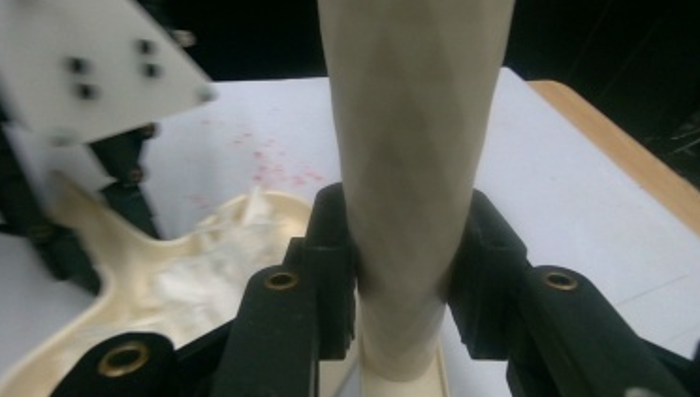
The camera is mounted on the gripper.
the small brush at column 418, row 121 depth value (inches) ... 2.3
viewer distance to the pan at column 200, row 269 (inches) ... 8.2
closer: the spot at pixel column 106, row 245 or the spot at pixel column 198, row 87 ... spot at pixel column 198, row 87
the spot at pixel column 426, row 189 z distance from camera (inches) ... 2.7
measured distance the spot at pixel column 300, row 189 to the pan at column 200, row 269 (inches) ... 3.5
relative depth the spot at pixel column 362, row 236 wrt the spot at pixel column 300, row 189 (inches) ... -7.6
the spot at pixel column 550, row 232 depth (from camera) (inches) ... 11.3
